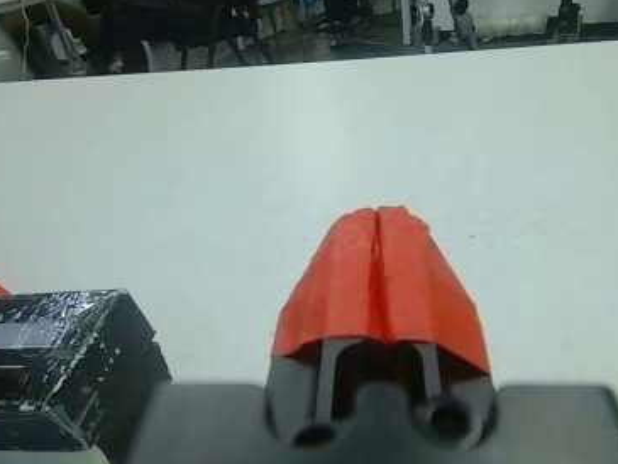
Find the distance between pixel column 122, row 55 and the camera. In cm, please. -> Approximately 277.3 cm.
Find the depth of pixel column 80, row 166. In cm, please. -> Approximately 50.3 cm.
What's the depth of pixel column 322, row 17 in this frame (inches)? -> Approximately 145.0 in.
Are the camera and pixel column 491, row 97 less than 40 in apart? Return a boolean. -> True
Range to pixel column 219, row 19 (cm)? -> Approximately 266.8 cm.
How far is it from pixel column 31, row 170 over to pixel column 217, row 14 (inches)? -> Approximately 92.7 in.
